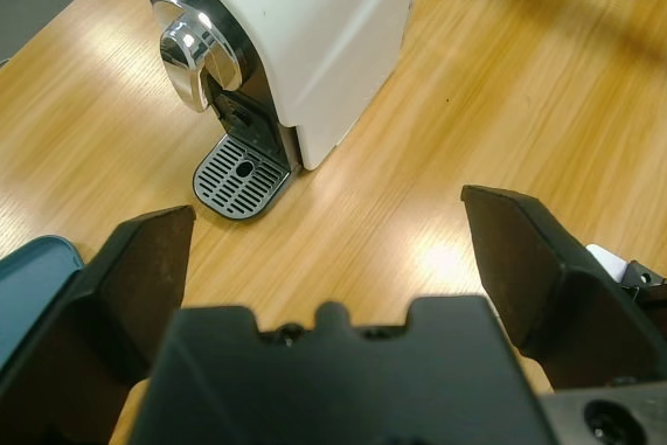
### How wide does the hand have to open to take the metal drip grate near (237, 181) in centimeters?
8.2 cm

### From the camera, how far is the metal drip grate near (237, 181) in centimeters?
35.2 cm

